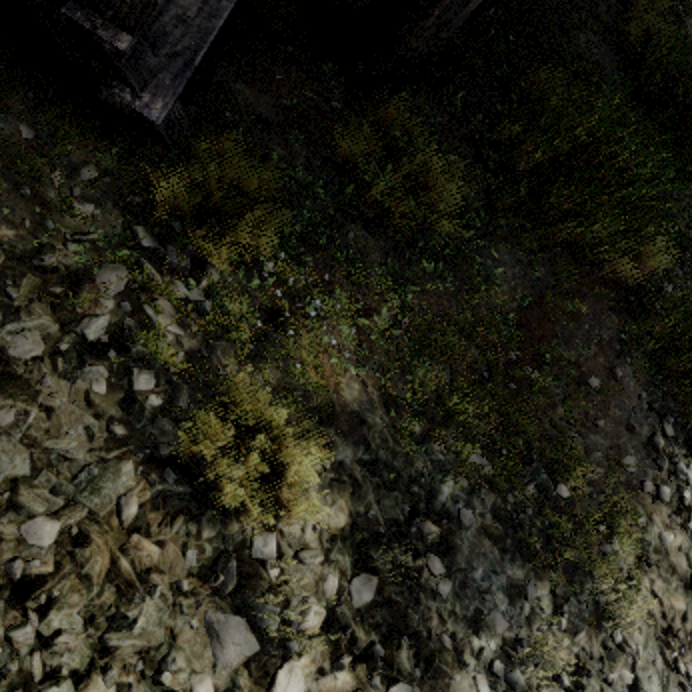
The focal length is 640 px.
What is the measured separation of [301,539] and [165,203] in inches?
82.4

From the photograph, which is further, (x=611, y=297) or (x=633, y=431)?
(x=611, y=297)

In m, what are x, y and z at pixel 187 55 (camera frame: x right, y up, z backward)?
(-1.05, 1.89, -4.08)

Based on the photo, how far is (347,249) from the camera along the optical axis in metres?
4.53

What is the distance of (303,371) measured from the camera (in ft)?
13.0

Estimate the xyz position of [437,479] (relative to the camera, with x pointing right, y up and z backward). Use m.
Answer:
(0.58, -0.88, -4.29)

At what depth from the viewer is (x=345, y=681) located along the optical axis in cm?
337

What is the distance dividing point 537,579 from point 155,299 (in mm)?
3133

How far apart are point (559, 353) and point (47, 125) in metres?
3.98

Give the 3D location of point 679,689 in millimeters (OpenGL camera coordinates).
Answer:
(2342, -2445, -4791)

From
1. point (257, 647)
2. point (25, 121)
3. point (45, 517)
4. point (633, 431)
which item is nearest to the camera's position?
point (45, 517)

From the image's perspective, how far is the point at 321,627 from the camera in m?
3.41

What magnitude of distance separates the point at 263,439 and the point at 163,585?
34.3 inches

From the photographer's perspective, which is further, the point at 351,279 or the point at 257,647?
the point at 351,279

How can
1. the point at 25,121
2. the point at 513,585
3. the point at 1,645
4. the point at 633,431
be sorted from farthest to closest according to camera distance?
the point at 633,431 → the point at 513,585 → the point at 25,121 → the point at 1,645

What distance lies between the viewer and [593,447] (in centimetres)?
507

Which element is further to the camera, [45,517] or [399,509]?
[399,509]

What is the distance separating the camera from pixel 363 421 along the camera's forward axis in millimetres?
4103

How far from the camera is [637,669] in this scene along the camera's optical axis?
4622 mm

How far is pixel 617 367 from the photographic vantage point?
5.41 m

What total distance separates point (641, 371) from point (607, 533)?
4.87 feet

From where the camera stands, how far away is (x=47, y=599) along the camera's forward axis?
8.75 feet

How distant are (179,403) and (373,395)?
136 centimetres
